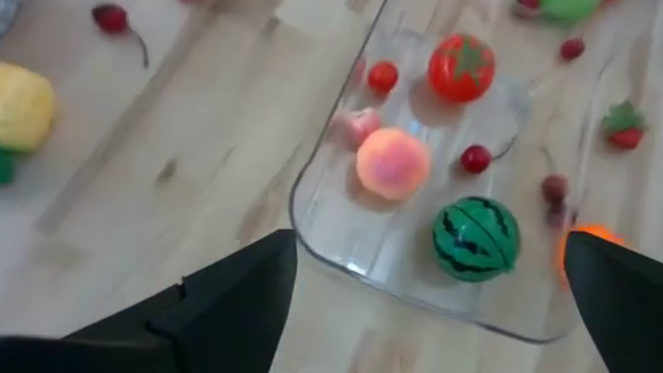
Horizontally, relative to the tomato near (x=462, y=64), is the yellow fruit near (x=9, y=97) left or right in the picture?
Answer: left
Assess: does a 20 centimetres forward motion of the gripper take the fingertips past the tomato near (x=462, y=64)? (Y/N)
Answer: N
